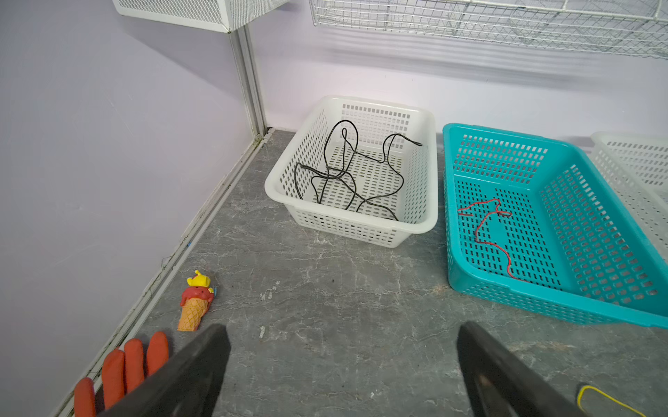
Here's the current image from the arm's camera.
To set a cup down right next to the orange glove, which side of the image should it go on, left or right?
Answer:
Left
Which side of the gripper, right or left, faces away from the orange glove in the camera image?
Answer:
Right
